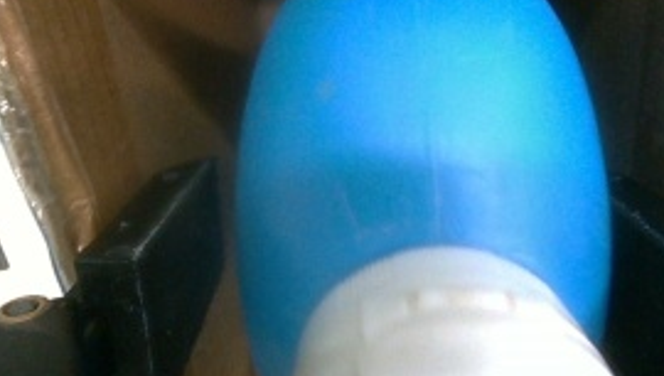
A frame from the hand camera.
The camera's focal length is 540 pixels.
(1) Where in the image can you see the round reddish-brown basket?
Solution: Round reddish-brown basket not visible
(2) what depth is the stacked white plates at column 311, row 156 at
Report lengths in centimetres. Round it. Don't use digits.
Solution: Not in frame
(3) Calculate the distance from point column 92, row 131 to the blue egg-shaped bulb at column 416, row 131. Report lengths in centimetres. Round it. Don't use digits.
Solution: Five centimetres
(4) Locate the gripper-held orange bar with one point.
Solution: Gripper-held orange bar not found
